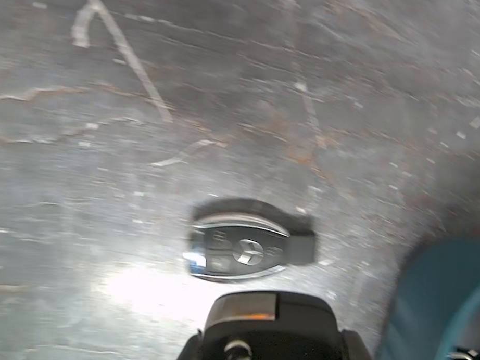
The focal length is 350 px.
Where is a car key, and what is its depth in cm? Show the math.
Pixel: (243, 246)
Opposite edges: (188, 247), (314, 247)
Size in the image = 314 - 188 = 126 px
Actual size: about 7.0 cm
Depth = focal length * actual size / size in the image = 350 * 7.0 / 126 = 19.4 cm
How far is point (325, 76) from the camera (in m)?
0.203
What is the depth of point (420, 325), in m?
0.182
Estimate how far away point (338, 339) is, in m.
0.081
